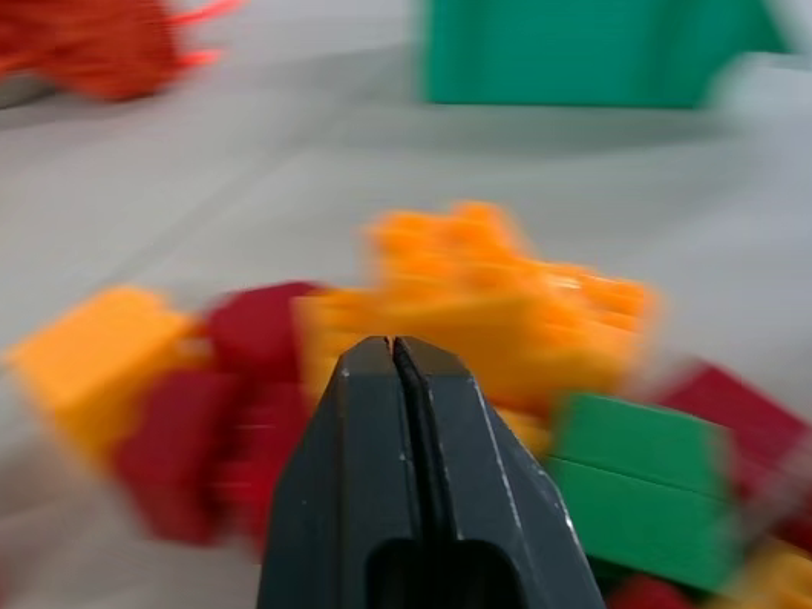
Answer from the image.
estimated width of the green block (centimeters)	3.7
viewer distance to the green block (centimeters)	11.8
